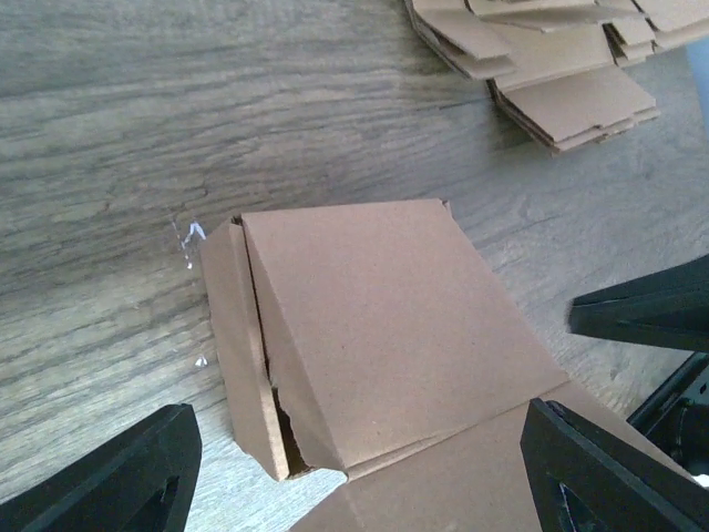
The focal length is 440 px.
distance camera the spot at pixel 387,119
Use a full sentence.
Along the camera's viewing axis, the spot at pixel 387,119 is 28.3 cm out.

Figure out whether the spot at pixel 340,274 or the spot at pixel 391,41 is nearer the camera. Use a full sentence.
Checking the spot at pixel 391,41 against the spot at pixel 340,274, the one with less depth is the spot at pixel 340,274.

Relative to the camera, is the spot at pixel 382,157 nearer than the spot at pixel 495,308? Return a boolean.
false

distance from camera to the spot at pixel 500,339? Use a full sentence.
The spot at pixel 500,339 is at a depth of 17.2 cm.

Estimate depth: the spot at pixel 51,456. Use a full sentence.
The range from the camera to the spot at pixel 51,456 is 17.8 cm.

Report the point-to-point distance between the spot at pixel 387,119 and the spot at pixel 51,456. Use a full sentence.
In the real scene, the spot at pixel 387,119 and the spot at pixel 51,456 are separated by 25.1 cm, point to point.

